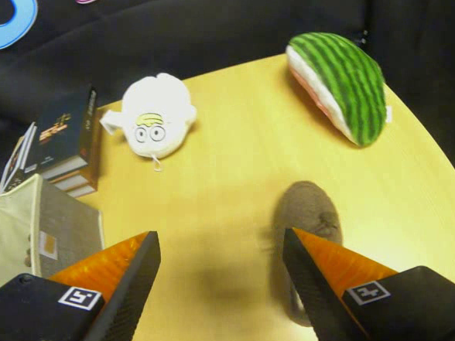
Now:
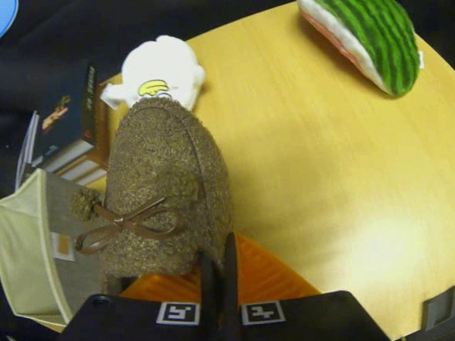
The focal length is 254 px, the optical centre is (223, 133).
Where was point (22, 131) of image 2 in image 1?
[14, 138]
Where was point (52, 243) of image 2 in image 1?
[39, 242]
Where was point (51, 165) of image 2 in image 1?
[45, 173]
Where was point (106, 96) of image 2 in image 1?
[105, 120]
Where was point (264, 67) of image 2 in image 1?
[249, 113]
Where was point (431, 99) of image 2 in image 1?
[395, 150]
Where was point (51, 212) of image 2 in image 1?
[43, 214]
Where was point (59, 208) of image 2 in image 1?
[51, 212]
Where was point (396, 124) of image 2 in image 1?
[359, 169]
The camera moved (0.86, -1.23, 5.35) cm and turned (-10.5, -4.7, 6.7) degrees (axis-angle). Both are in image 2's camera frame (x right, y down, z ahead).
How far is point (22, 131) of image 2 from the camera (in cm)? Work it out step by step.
Match in image 1: (14, 138)
Lens distortion: too large to triangulate
Depth by eye ≈ 78.3 cm
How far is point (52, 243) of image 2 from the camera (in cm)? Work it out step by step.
Match in image 1: (39, 242)
Lens distortion: too large to triangulate
Depth by eye ≈ 23.1 cm
